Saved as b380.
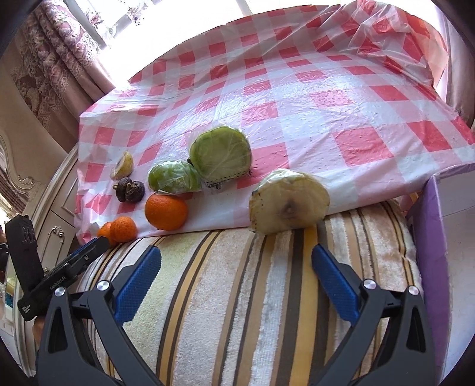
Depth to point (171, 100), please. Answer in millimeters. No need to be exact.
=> 498 millimetres
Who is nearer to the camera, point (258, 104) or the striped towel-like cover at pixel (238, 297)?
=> the striped towel-like cover at pixel (238, 297)
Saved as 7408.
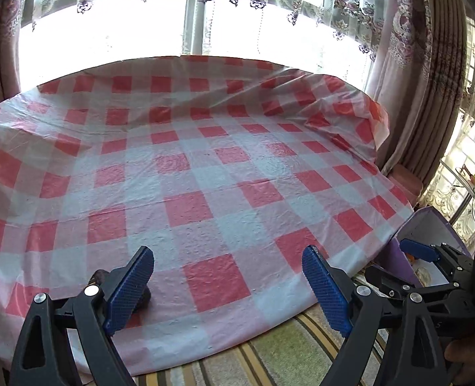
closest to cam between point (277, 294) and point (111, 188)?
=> point (277, 294)
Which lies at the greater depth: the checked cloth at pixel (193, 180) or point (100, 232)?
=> the checked cloth at pixel (193, 180)
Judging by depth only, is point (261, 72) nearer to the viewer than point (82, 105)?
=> no
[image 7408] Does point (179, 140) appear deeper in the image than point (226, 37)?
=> no
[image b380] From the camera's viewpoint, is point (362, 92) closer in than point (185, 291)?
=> no
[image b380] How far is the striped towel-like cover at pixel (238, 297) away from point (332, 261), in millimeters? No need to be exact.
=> 63 millimetres
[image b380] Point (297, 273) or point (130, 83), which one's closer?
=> point (297, 273)
